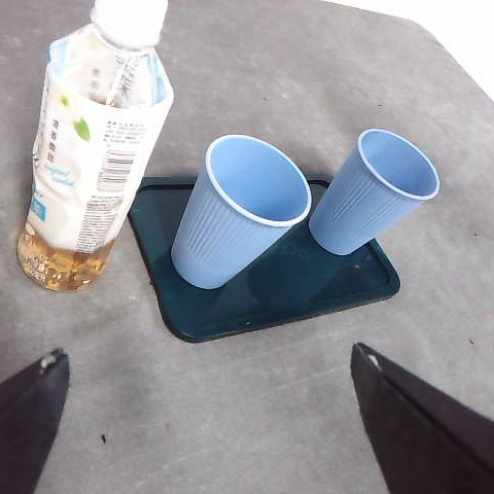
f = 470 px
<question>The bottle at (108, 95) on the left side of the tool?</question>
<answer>yes</answer>
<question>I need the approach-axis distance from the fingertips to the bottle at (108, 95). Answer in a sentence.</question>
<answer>In the gripper's forward direction, the gap from the tips to the bottle at (108, 95) measures 5.3 inches.</answer>
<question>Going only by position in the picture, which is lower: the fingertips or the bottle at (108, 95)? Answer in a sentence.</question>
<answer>In the picture, the fingertips appear lower than the bottle at (108, 95).</answer>
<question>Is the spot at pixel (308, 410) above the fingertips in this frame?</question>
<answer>No.</answer>
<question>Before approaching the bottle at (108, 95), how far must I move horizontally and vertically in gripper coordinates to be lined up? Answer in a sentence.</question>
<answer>The sideways and vertical offset from the gripper's axis to the bottle at (108, 95) is 2.0 inches to the left and 2.4 inches up.</answer>
